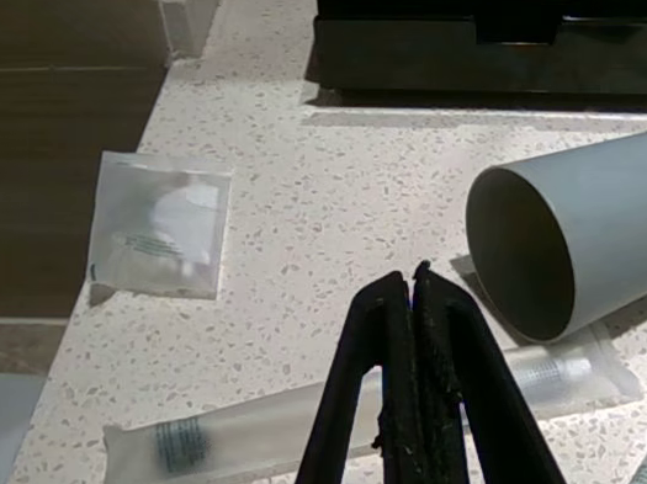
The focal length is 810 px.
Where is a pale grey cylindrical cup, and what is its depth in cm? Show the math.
Position in the image: (598, 217)
Edge pixels: (602, 143), (638, 297)
Apparent size = √((638 - 602)² + (297 - 143)²) = 158 px
Physical size ≈ 6.3 cm
Distance = focal length · physical size / apparent size = 810 · 6.3 / 158 = 32.3 cm
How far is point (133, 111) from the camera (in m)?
0.53
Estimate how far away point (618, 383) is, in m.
0.33
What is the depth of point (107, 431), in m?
0.32
